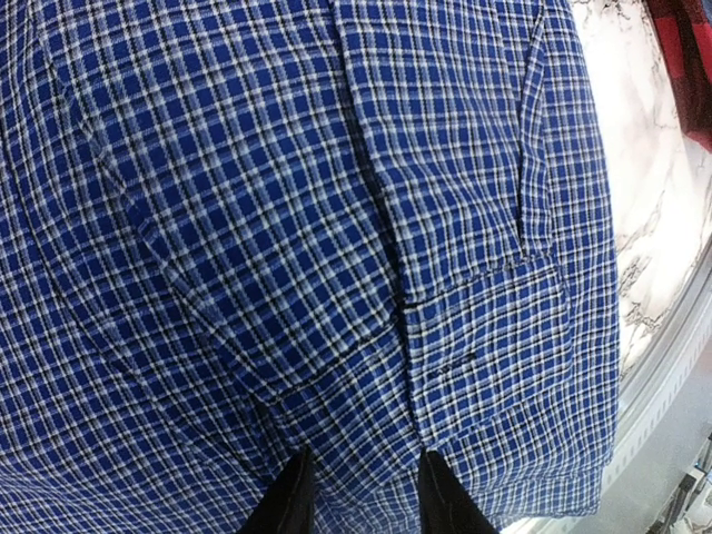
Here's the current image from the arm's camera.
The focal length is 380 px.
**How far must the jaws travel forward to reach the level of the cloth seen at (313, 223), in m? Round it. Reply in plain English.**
The axial distance from the jaws to the cloth seen at (313, 223) is 0.02 m.

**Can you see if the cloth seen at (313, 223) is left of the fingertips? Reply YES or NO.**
YES

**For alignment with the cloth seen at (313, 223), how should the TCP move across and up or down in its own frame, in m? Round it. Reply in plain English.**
The in-plane displacement from the gripper axis to the cloth seen at (313, 223) amounts to 0.01 m left and 0.06 m up.

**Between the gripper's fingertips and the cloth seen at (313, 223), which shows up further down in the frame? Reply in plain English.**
The gripper's fingertips are further down in the frame.

